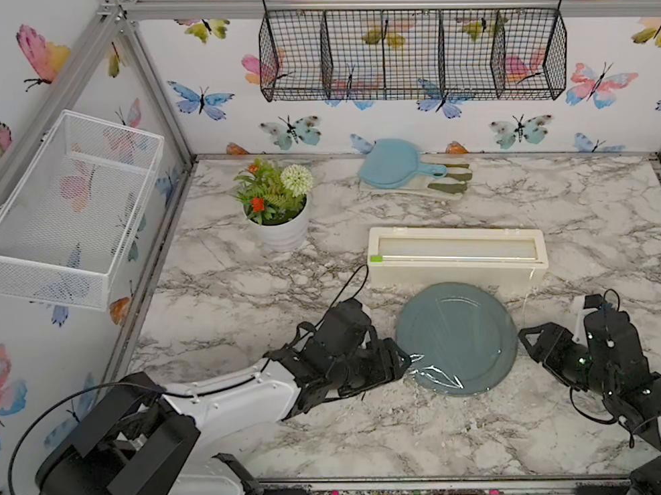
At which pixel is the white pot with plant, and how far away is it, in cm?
(274, 202), 94.9 cm
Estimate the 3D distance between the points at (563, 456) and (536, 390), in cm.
10.7
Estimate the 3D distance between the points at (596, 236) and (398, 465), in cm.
61.7
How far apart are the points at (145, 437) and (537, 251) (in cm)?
71.1
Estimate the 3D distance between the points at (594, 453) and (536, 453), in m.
0.093
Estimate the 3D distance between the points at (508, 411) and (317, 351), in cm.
36.7
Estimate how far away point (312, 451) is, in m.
0.814
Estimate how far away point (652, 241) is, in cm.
108.0
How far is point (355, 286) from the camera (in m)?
1.003
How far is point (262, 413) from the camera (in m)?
0.575
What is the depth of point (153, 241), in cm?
113.2
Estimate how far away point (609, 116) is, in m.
1.175
